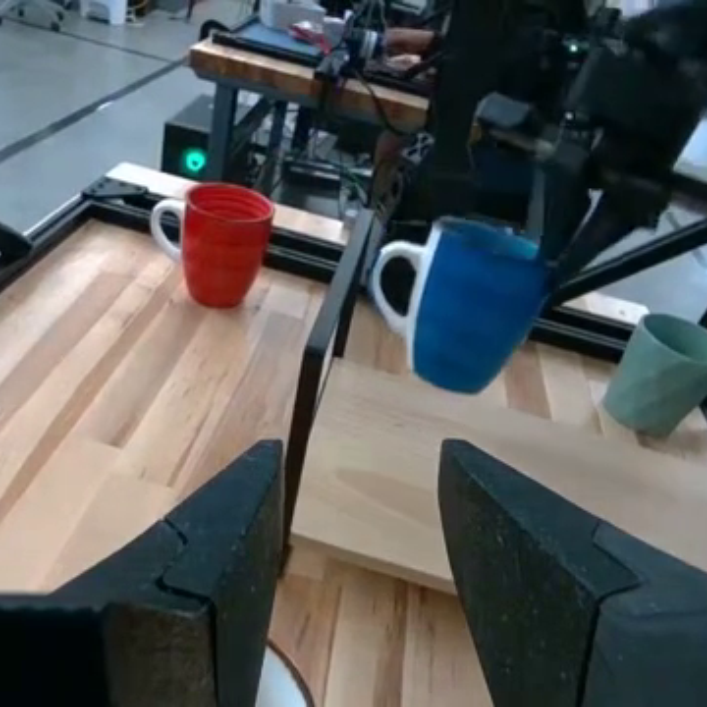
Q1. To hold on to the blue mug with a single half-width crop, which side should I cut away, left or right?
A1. left

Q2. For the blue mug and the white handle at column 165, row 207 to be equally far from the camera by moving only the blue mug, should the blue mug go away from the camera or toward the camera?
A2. away from the camera

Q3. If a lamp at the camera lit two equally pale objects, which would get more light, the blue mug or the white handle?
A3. the blue mug

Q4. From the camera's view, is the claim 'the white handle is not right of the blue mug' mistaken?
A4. no

